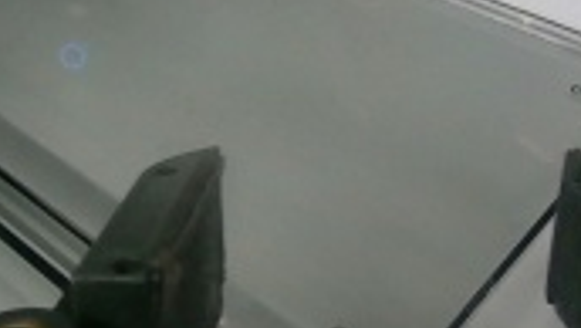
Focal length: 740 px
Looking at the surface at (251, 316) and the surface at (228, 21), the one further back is the surface at (228, 21).
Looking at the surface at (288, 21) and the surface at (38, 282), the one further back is the surface at (288, 21).
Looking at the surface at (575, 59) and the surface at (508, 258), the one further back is the surface at (575, 59).
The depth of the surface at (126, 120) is twenty centimetres.
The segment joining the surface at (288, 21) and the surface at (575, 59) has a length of eight centimetres.
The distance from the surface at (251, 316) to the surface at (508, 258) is six centimetres.
